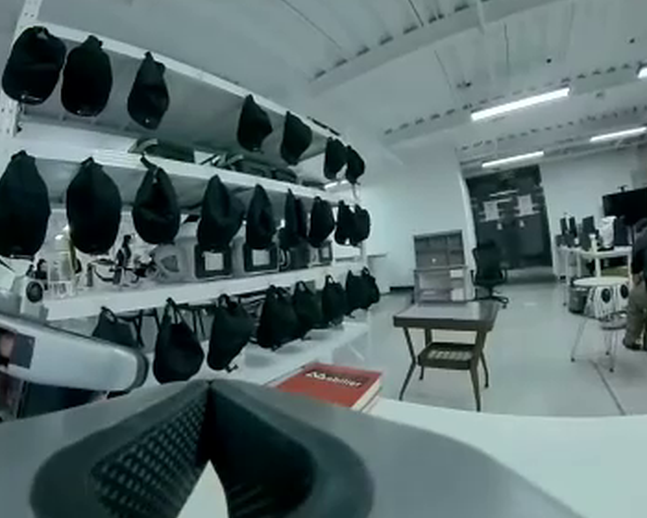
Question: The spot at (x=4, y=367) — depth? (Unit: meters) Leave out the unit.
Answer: 0.08

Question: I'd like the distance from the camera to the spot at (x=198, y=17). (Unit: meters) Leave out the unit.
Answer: 1.45

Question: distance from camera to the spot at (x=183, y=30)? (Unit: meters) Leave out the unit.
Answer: 1.51

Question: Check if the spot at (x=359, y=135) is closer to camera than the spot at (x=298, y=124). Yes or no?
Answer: No.

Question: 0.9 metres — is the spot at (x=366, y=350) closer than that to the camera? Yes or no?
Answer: No.

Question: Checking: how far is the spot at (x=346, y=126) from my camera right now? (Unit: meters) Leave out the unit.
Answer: 3.82

